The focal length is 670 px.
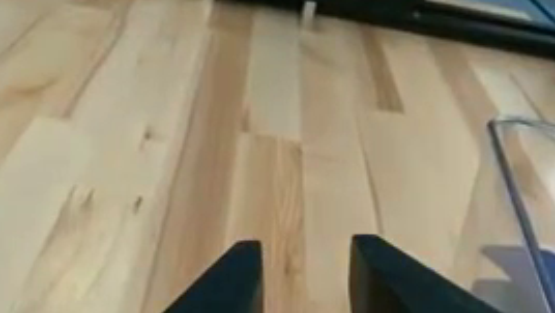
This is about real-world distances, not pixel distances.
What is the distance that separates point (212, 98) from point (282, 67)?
0.337 feet

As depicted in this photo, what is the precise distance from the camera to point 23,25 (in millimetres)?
545

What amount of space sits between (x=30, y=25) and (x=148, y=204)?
260mm

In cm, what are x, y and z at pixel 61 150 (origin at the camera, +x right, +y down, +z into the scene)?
(-13.1, -0.4, 39.8)

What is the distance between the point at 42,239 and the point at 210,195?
0.103m

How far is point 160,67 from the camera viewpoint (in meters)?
0.532

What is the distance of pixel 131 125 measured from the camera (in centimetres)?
44.3

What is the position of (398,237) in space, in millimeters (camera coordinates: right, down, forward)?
(70, 47, 394)

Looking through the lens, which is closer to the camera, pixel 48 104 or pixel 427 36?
pixel 48 104

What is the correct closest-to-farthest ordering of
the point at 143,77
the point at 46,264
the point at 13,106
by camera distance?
1. the point at 46,264
2. the point at 13,106
3. the point at 143,77

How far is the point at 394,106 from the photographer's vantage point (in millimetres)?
561

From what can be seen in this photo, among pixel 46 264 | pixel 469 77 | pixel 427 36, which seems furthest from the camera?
pixel 427 36

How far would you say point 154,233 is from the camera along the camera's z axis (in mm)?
351

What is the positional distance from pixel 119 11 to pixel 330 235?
34.6 centimetres

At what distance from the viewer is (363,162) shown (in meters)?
0.463

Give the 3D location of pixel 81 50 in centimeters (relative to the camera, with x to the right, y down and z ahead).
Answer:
(-15.7, -8.5, 52.9)

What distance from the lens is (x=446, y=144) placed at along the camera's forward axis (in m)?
0.517

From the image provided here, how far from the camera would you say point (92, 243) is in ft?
1.094

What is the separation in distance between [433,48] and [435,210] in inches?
12.85

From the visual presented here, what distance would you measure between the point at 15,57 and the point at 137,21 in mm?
142

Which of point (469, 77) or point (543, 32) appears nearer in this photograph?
point (469, 77)

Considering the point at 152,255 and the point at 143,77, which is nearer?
the point at 152,255

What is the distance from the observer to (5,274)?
30.2cm
